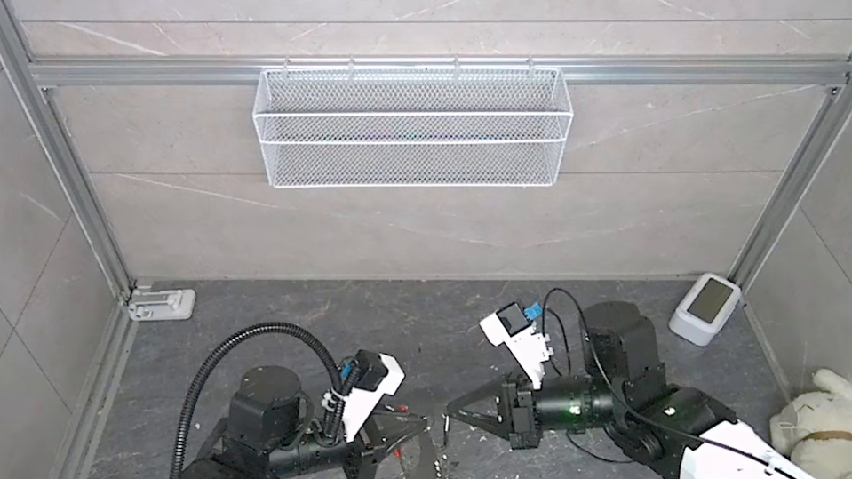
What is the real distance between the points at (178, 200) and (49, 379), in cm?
36.2
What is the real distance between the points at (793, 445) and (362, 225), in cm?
77.8
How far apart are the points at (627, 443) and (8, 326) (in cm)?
84.8
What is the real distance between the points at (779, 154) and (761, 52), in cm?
19.6
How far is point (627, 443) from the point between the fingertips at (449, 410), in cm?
20.0
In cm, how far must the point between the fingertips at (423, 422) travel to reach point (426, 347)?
40.4
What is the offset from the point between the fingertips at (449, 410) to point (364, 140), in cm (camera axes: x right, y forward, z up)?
-10.6, 17.8, 35.6
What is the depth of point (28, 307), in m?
0.975
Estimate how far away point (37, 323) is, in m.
0.998
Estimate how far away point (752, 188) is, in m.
1.121
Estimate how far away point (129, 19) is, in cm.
90.0
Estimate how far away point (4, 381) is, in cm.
90.5
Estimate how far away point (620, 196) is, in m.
1.132
